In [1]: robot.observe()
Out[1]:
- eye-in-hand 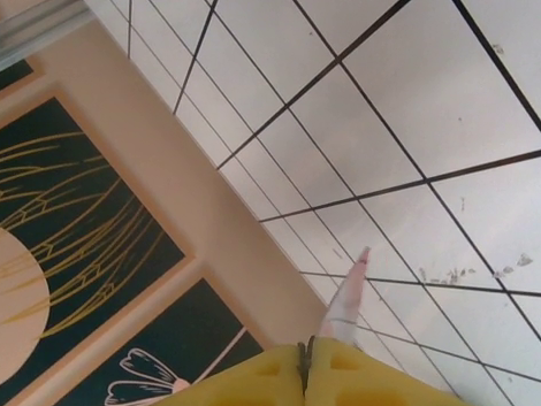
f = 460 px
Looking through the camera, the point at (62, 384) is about 64.6 cm away.
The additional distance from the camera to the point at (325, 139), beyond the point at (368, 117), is 6.5 cm.
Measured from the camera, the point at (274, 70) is 36.4 cm away.
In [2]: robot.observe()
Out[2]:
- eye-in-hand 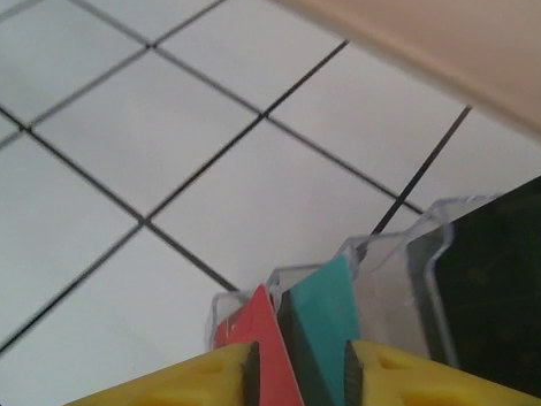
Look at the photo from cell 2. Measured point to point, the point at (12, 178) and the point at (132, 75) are 9.9 cm apart.
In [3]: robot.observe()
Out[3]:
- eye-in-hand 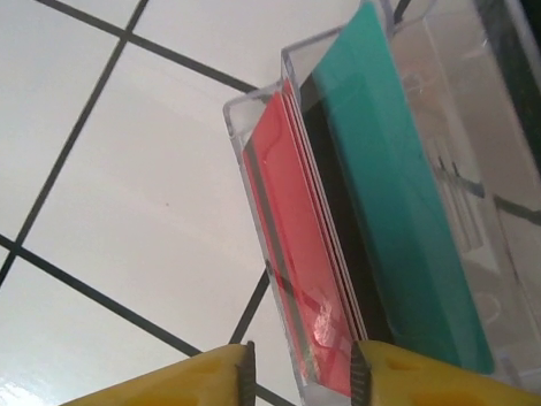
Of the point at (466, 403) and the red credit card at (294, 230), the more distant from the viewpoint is the red credit card at (294, 230).
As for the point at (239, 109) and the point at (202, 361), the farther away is the point at (239, 109).
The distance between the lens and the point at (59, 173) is 19.2 cm.
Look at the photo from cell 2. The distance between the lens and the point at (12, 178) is 25.3 cm.
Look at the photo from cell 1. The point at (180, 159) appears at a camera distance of 71.8 cm.
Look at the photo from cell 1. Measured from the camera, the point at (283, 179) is 50.1 cm away.
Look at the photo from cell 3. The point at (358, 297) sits 11.1 cm from the camera.
